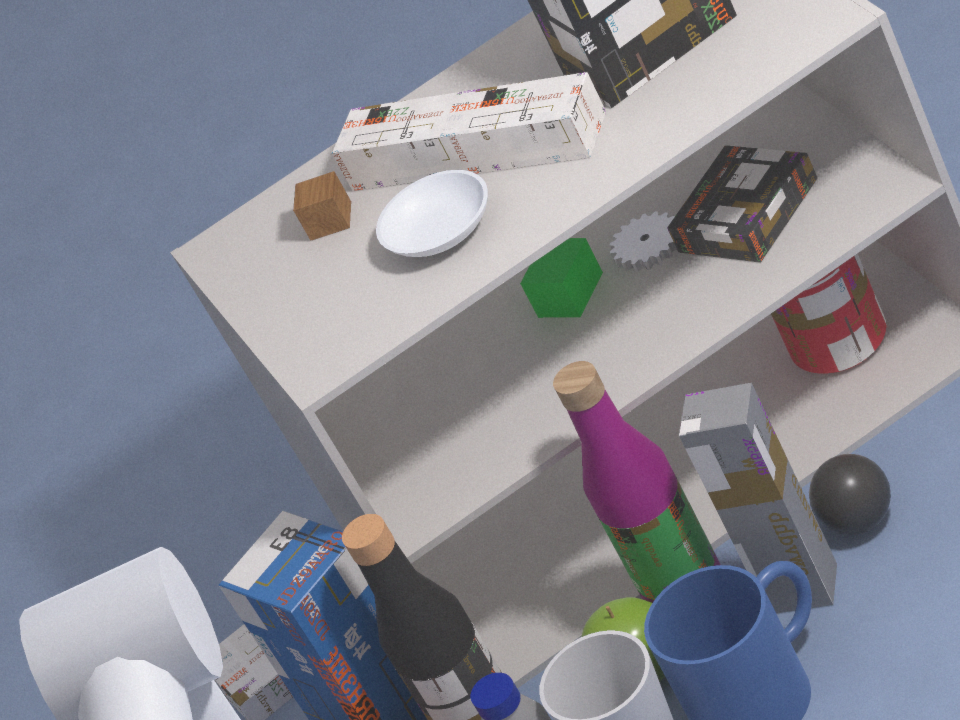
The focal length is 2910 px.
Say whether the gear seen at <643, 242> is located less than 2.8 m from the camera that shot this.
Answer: Yes
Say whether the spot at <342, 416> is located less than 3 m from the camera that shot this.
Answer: Yes
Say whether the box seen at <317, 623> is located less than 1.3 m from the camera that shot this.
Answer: No
